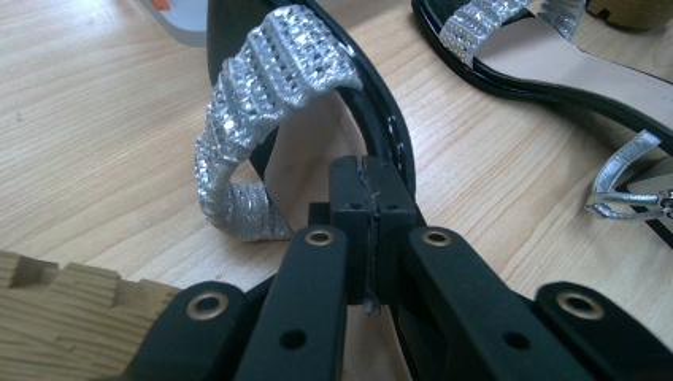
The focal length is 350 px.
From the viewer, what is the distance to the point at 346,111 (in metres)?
0.100

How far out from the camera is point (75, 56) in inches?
8.04

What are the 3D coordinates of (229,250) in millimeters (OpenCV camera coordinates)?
(-51, 28, 164)

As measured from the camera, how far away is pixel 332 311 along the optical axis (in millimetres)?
57

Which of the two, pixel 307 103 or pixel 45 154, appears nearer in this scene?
pixel 307 103

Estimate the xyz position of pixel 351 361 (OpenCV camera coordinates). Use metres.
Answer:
(0.007, 0.074, 0.149)

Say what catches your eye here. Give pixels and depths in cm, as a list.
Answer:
- glittery silver strap (270, 75): 9.7 cm

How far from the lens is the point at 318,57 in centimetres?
8.9

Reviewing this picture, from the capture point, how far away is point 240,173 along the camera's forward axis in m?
0.183

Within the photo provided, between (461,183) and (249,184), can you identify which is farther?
(461,183)

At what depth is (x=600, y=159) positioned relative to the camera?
222 millimetres

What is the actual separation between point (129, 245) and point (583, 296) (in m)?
0.171

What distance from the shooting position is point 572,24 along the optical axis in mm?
247

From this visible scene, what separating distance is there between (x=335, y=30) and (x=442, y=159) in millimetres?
132

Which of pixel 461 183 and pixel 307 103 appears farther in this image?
pixel 461 183

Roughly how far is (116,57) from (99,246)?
120mm

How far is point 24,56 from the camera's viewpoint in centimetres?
19.9

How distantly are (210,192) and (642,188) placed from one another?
9.33 inches
